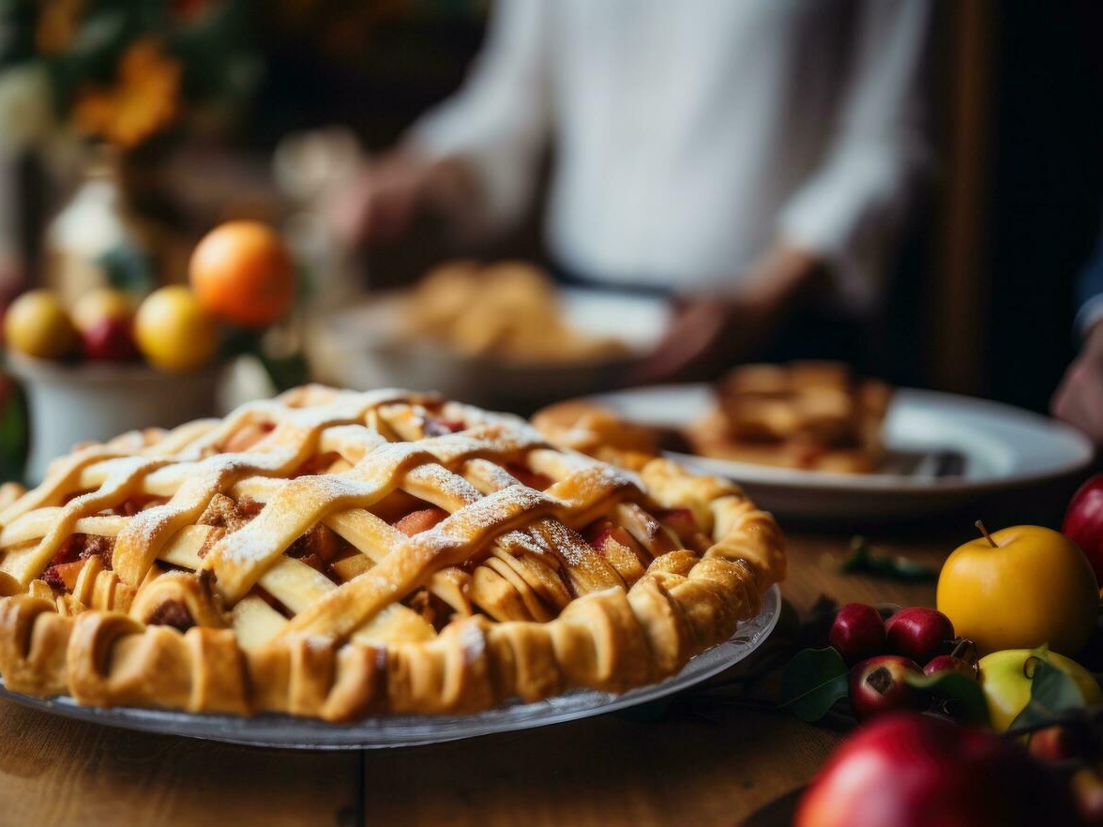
> dist the ceramic bowl of fruit located at (141, 343) to the white bowl located at (103, 401) in inches?
1.6 inches
> For pixel (76, 745) and the ceramic bowl of fruit located at (141, 343), which is farther from the camera?
the ceramic bowl of fruit located at (141, 343)
> From this vantage point, how far off is pixel (763, 420) in inches?
36.7 inches
> So how far away from us is the white bowl located at (103, 401) in this picture in inches?
35.7 inches
